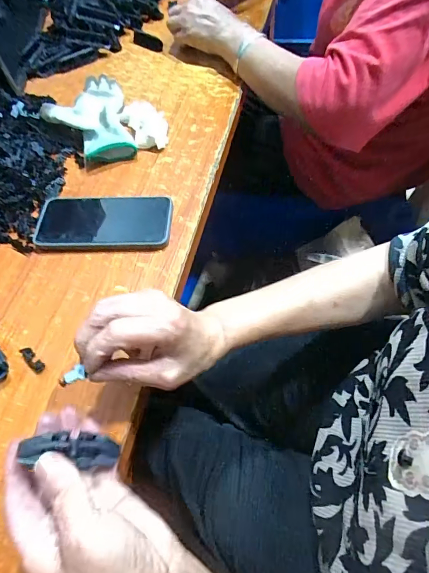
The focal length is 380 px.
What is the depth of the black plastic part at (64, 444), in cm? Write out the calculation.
Opposite edges: (17, 450), (120, 450)
True size ≈ 7.6 cm
Size in the image = 120 - 17 = 103 px
Distance = focal length · true size / size in the image = 380 · 7.6 / 103 = 28.0 cm
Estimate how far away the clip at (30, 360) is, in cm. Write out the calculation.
Opposite edges: (21, 348), (42, 372)
True size ≈ 3.2 cm
Size in the image = √((42 - 21)² + (372 - 348)²) = 32 px
Distance = focal length · true size / size in the image = 380 · 3.2 / 32 = 38.0 cm
